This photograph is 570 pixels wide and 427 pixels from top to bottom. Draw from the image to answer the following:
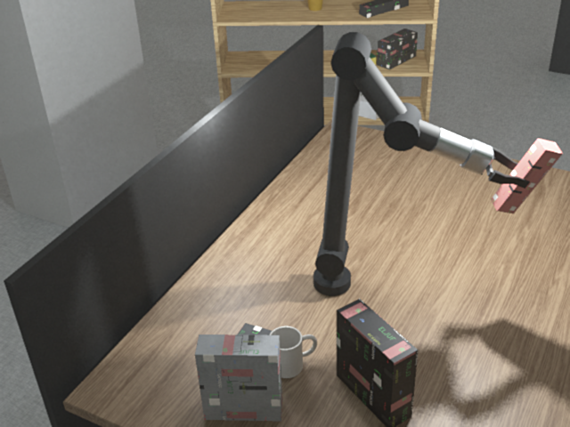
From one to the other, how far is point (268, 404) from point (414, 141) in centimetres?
60.0

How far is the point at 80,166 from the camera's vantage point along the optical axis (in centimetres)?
308.9

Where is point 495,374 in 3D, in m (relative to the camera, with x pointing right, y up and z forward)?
(0.451, -0.346, 1.631)

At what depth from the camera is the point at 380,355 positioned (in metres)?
1.442

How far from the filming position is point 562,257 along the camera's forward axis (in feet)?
6.370

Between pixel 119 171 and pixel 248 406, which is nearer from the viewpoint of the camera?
pixel 248 406

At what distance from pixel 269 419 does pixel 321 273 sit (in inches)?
16.01

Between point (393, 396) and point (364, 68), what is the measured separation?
0.639 m

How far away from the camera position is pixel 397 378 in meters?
1.443

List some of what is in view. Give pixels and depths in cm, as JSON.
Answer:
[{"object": "mug", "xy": [294, 354], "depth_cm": 160.9}]

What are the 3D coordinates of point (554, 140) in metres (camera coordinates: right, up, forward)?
(1.280, 0.349, 3.615)

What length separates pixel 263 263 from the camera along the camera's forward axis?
1963 mm

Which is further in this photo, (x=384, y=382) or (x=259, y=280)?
(x=259, y=280)

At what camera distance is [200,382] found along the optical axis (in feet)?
4.899

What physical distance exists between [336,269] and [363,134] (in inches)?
31.32

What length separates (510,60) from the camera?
435.4 cm

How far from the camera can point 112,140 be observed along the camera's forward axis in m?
3.234

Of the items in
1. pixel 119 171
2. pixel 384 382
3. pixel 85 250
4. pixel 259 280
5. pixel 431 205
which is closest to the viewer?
pixel 384 382
